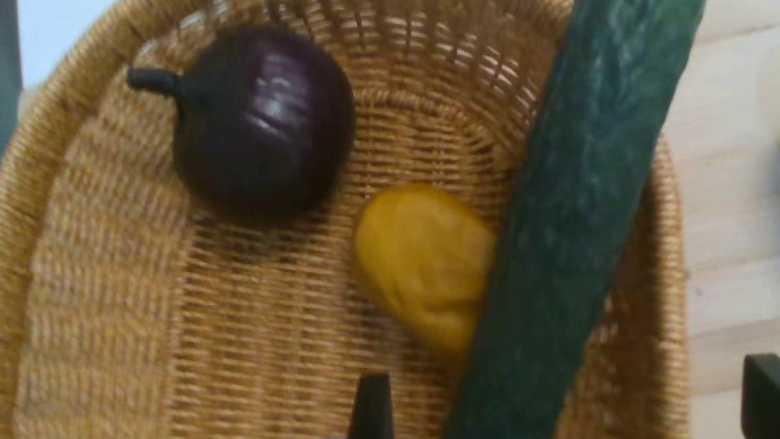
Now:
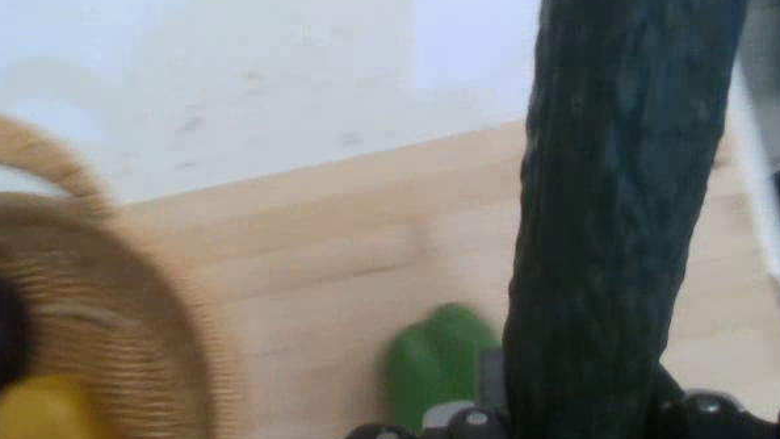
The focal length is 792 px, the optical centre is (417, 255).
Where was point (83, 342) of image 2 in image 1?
[394, 133]
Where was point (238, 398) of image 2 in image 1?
[662, 151]
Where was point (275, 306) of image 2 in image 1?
hidden
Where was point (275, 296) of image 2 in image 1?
hidden
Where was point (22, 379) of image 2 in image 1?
[345, 163]
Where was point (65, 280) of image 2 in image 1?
[368, 60]
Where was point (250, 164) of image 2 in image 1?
out of view
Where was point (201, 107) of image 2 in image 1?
out of view
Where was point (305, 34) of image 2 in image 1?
out of view
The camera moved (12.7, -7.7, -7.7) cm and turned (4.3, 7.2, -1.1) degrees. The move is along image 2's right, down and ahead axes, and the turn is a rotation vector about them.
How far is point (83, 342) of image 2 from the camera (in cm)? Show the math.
Match in image 1: (394, 133)
Lens distortion: small
Without the rotation = (394, 133) rotated by (-4.3, -7.2, 1.1) degrees = (296, 191)
Parallax in x = 296 - 83 = 213 px
Pixels from centre = 296 - 417 = -121 px
Depth = (focal length * move right - pixels from centre * move ahead) / parallax = (792 * 12.7 - (-121) * (-7.7)) / 213 = (10058.4 - 931.7) / 213 = 9126.7 / 213 = 42.8 cm
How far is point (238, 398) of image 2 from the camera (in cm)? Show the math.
Match in image 1: (662, 151)
Lens distortion: small
Without the rotation = (662, 151) rotated by (-4.3, -7.2, 1.1) degrees = (557, 217)
Parallax in x = 557 - 238 = 319 px
Pixels from centre = 557 - 417 = 140 px
Depth = (focal length * move right - pixels from centre * move ahead) / parallax = (792 * 12.7 - 140 * (-7.7)) / 319 = (10058.4 - (-1078)) / 319 = 11136.4 / 319 = 34.9 cm
